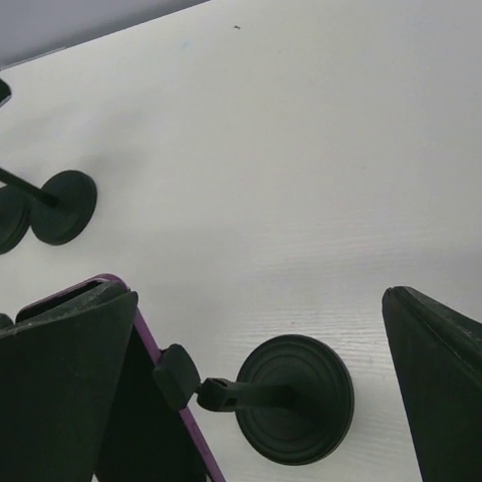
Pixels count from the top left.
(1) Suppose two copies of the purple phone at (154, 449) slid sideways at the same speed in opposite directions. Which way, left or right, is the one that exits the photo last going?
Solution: Right.
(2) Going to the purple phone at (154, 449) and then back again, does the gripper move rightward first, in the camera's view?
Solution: No.
